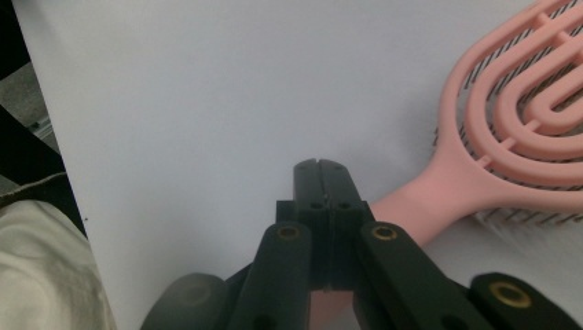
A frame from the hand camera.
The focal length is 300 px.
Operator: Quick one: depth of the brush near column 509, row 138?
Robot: roughly 10.2 centimetres
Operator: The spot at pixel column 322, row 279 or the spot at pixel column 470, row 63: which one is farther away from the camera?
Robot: the spot at pixel column 470, row 63
